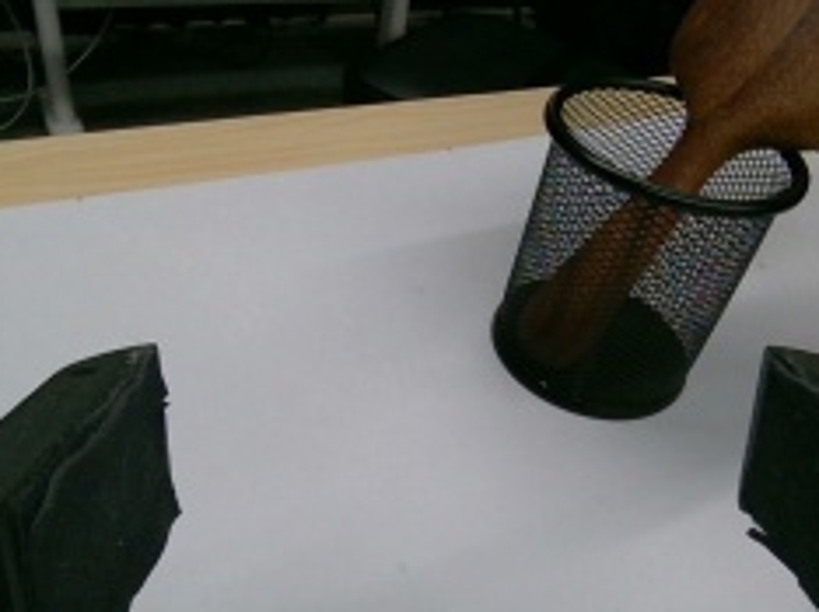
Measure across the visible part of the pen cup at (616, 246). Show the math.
True span ~ 7.6 cm
Edges: (534, 202), (725, 306)
Span in the image = sqrt((725 - 534)**2 + (306 - 202)**2) = 217 px
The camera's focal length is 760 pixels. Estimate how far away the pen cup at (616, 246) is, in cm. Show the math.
Distance = focal length * true span / span in the image = 760 * 7.6 / 217 = 26.6 cm
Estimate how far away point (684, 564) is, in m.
0.25
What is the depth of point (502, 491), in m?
0.26
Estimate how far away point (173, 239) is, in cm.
33.8
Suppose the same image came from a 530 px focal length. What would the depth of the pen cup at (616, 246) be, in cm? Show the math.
Distance = focal length * true span / span in the image = 530 * 7.6 / 217 = 18.6 cm
